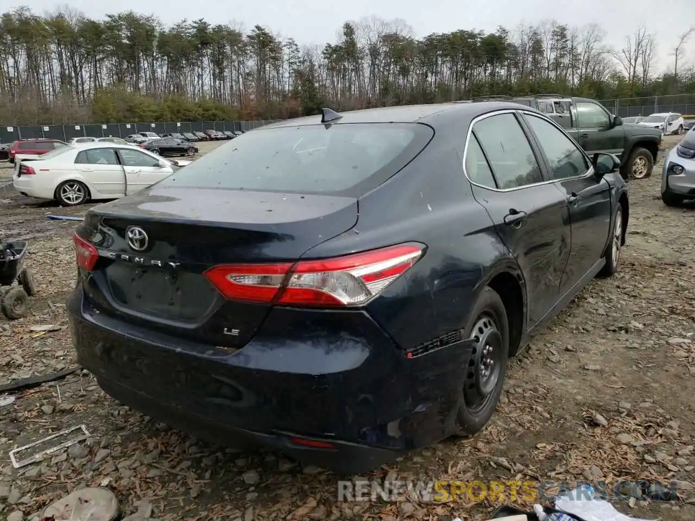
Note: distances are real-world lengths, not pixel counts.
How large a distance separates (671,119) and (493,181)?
39218 millimetres

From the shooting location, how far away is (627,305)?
4.40 m

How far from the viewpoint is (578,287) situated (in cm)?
391

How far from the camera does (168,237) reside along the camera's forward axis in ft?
6.63

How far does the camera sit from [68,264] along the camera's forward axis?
265 inches

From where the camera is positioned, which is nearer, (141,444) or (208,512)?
(208,512)

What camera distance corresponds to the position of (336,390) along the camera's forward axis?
71.2 inches

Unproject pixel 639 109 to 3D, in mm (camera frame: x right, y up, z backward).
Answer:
(25608, 13268, -47156)

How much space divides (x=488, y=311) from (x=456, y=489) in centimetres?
79

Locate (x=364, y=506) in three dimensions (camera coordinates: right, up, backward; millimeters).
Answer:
(70, -1033, -2260)

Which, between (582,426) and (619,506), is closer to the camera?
(619,506)

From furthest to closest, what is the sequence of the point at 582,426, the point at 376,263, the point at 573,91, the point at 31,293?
1. the point at 573,91
2. the point at 31,293
3. the point at 582,426
4. the point at 376,263

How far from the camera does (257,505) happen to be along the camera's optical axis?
2283 millimetres

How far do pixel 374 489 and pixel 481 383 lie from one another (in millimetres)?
696

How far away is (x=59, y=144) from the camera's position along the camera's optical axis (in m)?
23.0

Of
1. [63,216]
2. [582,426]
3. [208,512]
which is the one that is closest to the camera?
[208,512]

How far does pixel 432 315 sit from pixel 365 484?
892 mm

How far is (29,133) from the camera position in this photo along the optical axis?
55.0 m

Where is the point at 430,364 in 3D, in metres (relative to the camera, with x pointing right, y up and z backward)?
(0.31, -0.40, -2.04)

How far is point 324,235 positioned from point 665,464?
6.24 feet

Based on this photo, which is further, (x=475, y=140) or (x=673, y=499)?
(x=475, y=140)

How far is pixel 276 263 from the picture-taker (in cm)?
183

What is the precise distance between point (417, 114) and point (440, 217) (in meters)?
0.88
